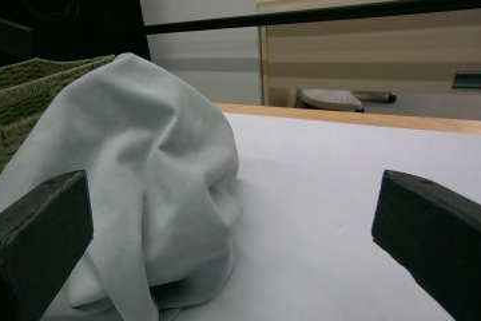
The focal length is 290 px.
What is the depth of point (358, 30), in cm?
124.2
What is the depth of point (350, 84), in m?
1.370
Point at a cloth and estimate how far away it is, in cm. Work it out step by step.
Pixel: (130, 127)
Edges: (31, 134), (224, 282)
Span in pixels = sqrt((224 - 31)^2 + (282 - 134)^2) = 243 px
Real span: about 16.5 cm
Distance = focal length * real span / span in pixels = 290 * 16.5 / 243 = 19.7 cm
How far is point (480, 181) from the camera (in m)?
0.279
